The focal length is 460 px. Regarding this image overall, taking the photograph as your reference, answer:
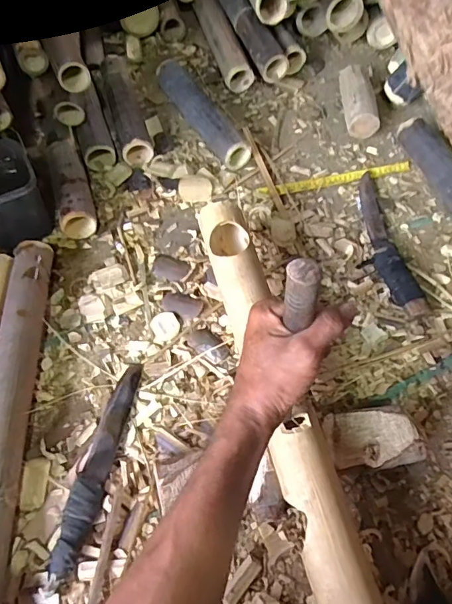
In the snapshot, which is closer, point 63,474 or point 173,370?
point 63,474

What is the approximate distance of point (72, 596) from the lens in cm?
50.8

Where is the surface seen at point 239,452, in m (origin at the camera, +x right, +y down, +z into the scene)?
(0.010, 0.110, 0.336)

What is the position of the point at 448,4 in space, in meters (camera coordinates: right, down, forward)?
(0.095, -0.127, 0.197)

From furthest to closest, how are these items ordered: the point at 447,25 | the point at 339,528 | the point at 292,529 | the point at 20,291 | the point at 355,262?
the point at 355,262 → the point at 20,291 → the point at 292,529 → the point at 339,528 → the point at 447,25

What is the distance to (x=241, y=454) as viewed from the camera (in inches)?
13.24

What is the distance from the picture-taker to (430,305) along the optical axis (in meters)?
0.688

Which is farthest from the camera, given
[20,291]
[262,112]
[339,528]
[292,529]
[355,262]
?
[262,112]

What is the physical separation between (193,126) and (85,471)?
0.626 meters

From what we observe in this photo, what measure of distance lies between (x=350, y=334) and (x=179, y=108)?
1.739 ft

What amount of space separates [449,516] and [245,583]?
0.264 m

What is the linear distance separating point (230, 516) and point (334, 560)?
0.649 feet

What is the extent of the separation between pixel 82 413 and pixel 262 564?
0.291 metres

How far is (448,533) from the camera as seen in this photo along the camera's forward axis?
55.5cm

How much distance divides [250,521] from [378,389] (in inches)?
9.70

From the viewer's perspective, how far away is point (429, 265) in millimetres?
739

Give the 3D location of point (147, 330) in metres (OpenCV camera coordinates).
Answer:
(-0.115, 0.042, 0.669)

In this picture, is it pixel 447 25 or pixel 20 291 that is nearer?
pixel 447 25

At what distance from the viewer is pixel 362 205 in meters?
0.782

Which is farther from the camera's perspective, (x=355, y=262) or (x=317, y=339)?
(x=355, y=262)

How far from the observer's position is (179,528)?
11.89 inches

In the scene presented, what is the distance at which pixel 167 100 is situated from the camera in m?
0.901

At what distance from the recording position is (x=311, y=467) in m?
0.490
